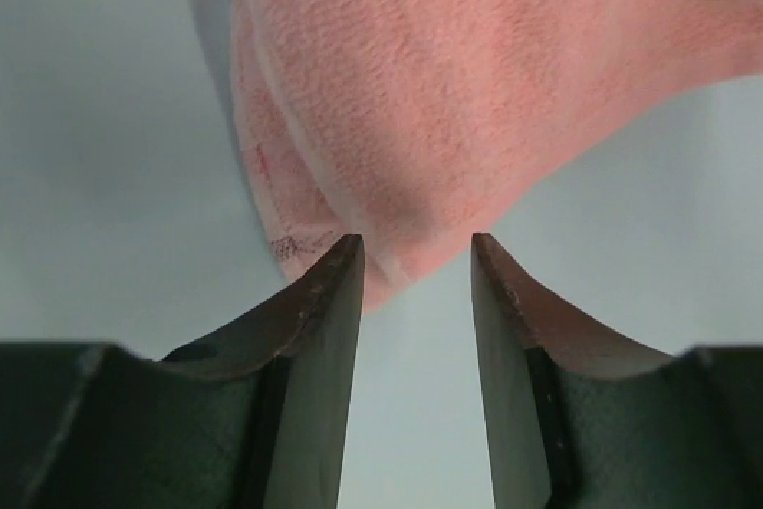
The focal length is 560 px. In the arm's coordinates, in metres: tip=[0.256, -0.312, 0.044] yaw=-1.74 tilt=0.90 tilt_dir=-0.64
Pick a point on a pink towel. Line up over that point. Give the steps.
Pink towel: pixel (463, 5)
Spot straight below the gripper: (385, 236)
Offset right in the picture: about 0.005 m
Offset up in the picture: about 0.060 m
Picture right, in the arm's axes = (cos(yaw), sin(yaw)) = (cos(-1.74), sin(-1.74)) = (-0.168, -0.986)
Picture up, in the arm's axes = (-sin(yaw), cos(yaw)) = (0.986, -0.168)
Move = offset right * picture right + offset up * picture up = 0.005 * (-0.168, -0.986) + 0.060 * (0.986, -0.168) = (0.058, -0.015) m
New position = tip + move = (0.256, -0.312) + (0.058, -0.015) = (0.314, -0.327) m
Length of the move = sqrt(0.058^2 + (-0.015)^2) = 0.060 m
Lined up already (within 0.02 m)? 0.060 >= 0.02, so no
